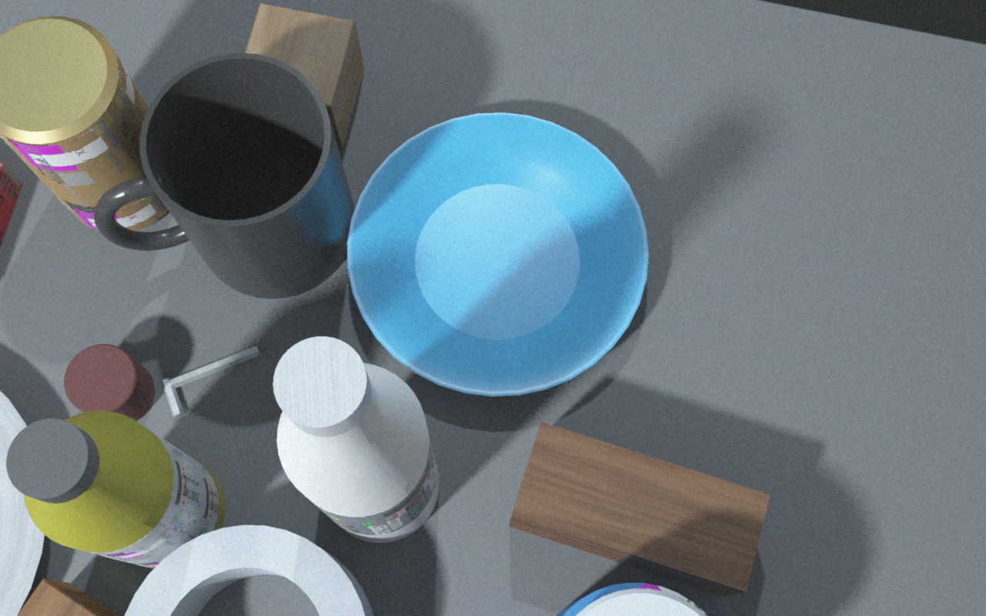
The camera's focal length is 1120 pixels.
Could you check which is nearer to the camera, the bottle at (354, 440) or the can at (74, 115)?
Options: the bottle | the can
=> the bottle
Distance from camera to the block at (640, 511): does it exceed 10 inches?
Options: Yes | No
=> Yes
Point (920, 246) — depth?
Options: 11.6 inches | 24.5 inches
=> 24.5 inches
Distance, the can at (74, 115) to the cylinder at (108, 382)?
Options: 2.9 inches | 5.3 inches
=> 5.3 inches
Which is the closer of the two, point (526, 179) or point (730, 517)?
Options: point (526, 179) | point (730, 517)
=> point (730, 517)
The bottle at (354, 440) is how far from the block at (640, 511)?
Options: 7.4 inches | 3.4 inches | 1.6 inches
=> 7.4 inches
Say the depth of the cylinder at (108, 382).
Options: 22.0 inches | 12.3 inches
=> 22.0 inches
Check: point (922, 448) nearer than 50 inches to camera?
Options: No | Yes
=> Yes
